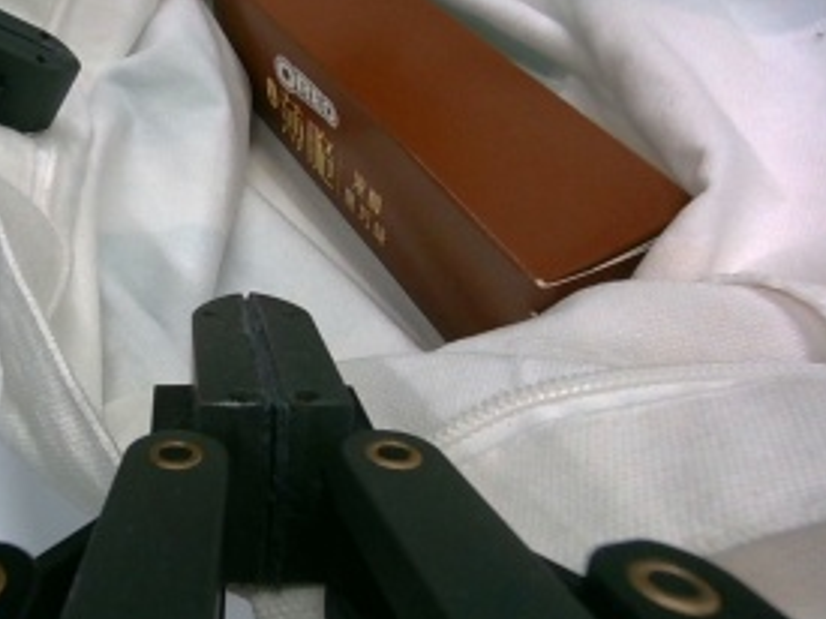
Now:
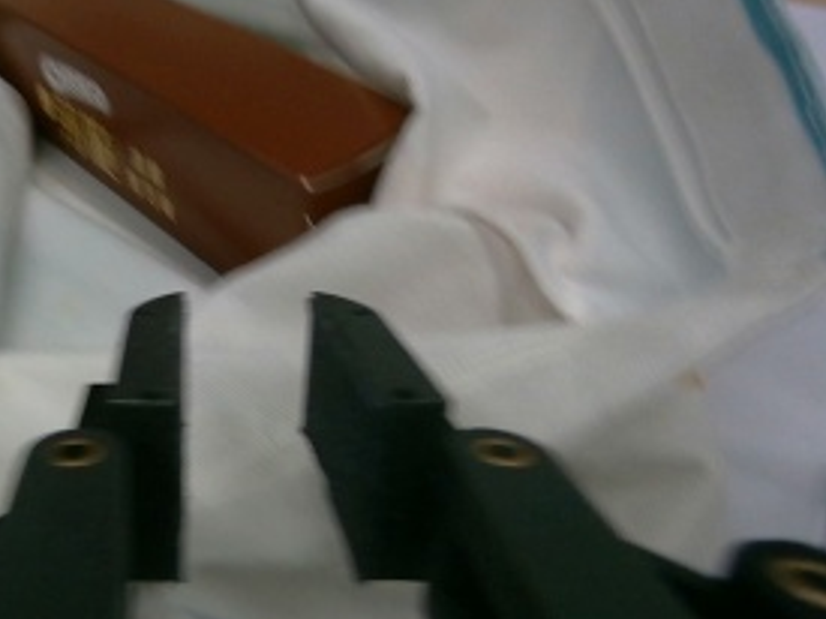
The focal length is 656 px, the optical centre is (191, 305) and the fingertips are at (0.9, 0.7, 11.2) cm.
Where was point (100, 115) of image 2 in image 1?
[324, 124]
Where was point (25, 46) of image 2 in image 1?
[259, 31]
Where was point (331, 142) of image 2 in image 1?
[576, 244]
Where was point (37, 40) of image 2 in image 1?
[273, 36]
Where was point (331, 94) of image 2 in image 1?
[591, 164]
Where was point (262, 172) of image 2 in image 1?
[496, 246]
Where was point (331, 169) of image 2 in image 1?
[570, 276]
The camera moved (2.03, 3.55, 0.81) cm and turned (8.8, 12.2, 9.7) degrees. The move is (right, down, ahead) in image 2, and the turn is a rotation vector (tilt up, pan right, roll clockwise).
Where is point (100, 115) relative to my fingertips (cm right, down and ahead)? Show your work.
Same point in image 1: (324, 124)
Lens distortion: small
Corrected for the turn = (324, 124) rotated by (-8.8, -12.2, -9.7) degrees = (159, 223)
Parallax in y = 223 - 115 = 108 px
Pixels from centre = 223 - 305 = -82 px
Depth = (focal length * move down - pixels from centre * move ahead) / parallax = (656 * 3.55 - (-82) * 0.81) / 108 = (2328.8 - (-66.42)) / 108 = 2395.22 / 108 = 22.2 cm
Right of the camera = (x - centre x) * depth / focal length = (100 - 191) * 22.2 / 656 = -3.1 cm
Down from the camera = (y - centre y) * depth / focal length = (115 - 305) * 22.2 / 656 = -6.4 cm
Offset = (right, down, depth) - fingertips = (-3.1, -6.4, 22.2) - (0.9, 0.7, 11.2) = (-4.0, -7.1, 11.0) cm
Between the fingers? no
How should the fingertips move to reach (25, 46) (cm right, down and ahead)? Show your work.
Same point in image 1: (259, 31)
Lens distortion: small
Corrected for the turn = (259, 31) rotated by (-8.8, -12.2, -9.7) degrees = (82, 146)
Parallax in y = 146 - 46 = 100 px
Pixels from centre = 146 - 305 = -159 px
Depth = (focal length * move down - pixels from centre * move ahead) / parallax = (656 * 3.55 - (-159) * 0.81) / 100 = (2328.8 - (-128.79)) / 100 = 2457.59 / 100 = 24.6 cm
Right of the camera = (x - centre x) * depth / focal length = (25 - 191) * 24.6 / 656 = -6.2 cm
Down from the camera = (y - centre y) * depth / focal length = (46 - 305) * 24.6 / 656 = -9.7 cm
Offset = (right, down, depth) - fingertips = (-6.2, -9.7, 24.6) - (0.9, 0.7, 11.2) = (-7.1, -10.4, 13.4) cm
Between the fingers? no
